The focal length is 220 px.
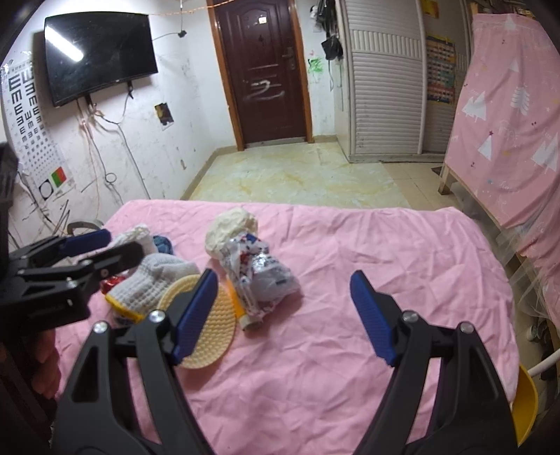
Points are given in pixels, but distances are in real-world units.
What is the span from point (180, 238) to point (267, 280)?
0.484 feet

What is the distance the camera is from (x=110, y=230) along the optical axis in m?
0.277

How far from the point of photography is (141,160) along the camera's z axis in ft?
3.808

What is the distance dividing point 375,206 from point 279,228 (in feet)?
4.345

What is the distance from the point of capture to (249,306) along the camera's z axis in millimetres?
143

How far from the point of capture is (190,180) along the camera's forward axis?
1841 mm

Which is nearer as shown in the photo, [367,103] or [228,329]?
[228,329]

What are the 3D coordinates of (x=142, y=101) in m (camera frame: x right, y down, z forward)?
(-0.987, -0.829, 1.092)

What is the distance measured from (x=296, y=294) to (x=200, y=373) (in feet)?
0.338

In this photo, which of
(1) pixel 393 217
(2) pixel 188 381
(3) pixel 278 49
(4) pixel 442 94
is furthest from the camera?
(3) pixel 278 49

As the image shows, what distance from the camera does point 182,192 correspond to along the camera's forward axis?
5.607 feet

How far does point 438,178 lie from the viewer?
5.078 ft

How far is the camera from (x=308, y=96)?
200.8 centimetres

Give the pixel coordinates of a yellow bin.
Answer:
(525, 410)

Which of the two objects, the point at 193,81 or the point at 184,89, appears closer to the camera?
the point at 184,89

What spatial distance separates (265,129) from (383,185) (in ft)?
4.882

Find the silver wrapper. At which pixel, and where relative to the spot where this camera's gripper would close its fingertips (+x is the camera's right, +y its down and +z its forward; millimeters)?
(259, 277), offset (-18, 4, 22)

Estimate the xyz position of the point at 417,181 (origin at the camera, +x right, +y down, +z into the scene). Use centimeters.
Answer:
(113.3, -33.4, 155.5)

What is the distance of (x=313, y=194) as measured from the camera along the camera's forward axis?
158.3cm
